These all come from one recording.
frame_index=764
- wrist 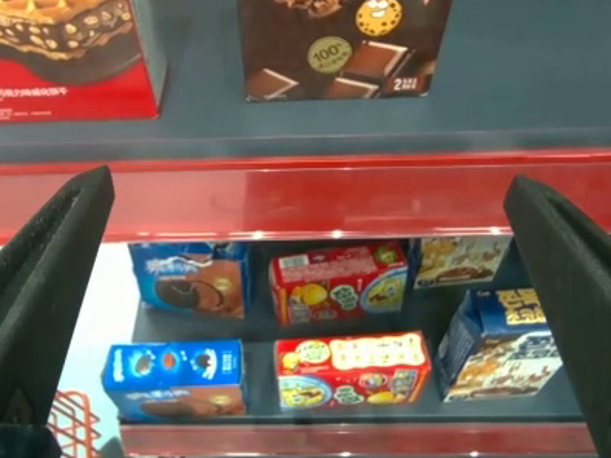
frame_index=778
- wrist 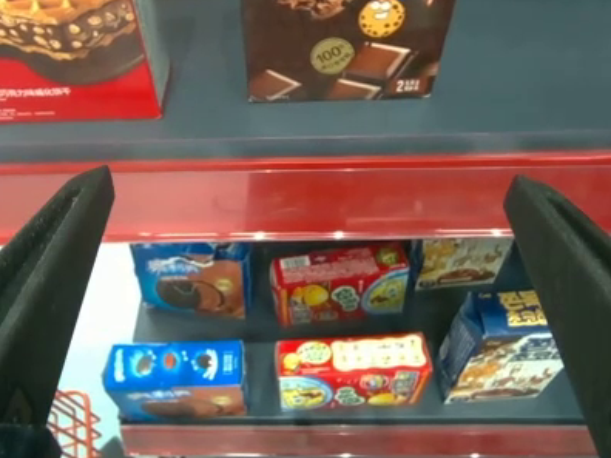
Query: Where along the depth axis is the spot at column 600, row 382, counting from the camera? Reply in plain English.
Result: It's 3.7 inches away.
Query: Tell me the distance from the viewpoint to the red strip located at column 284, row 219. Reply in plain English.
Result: 9.3 inches or so.
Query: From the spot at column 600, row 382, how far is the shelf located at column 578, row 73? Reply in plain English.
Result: About 8.4 inches.
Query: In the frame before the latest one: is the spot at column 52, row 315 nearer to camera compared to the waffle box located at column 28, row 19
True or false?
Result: True.
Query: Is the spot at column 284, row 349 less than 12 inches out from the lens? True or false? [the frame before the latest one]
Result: False.
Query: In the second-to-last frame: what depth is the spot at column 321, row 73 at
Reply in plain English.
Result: Somewhere near 9.1 inches.
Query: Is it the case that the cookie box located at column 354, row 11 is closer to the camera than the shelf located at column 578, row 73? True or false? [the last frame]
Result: True.
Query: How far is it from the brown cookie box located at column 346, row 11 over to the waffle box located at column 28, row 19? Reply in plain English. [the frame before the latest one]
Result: Close to 5.1 inches.
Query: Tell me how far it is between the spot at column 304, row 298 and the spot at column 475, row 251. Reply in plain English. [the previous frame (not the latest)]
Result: I get 8.2 inches.
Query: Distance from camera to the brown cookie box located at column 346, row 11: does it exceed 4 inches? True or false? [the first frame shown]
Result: True.
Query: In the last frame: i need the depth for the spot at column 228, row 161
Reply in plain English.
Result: 8.8 inches from the camera.
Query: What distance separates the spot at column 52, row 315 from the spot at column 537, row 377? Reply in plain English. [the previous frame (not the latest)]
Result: Somewhere around 21.3 inches.
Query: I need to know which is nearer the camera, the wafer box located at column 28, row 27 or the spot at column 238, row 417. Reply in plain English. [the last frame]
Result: The wafer box located at column 28, row 27 is closer to the camera.
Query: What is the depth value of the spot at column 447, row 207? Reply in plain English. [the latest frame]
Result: 9.4 inches.
